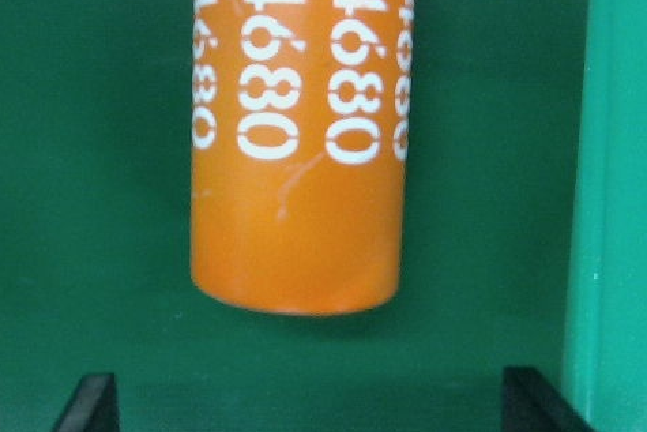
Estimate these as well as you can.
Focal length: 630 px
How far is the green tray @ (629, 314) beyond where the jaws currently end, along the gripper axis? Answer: 2.8 in from the fingertips.
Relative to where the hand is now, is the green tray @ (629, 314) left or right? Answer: For the green tray @ (629, 314), it's right.
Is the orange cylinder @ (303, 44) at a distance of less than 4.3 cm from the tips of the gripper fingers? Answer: no
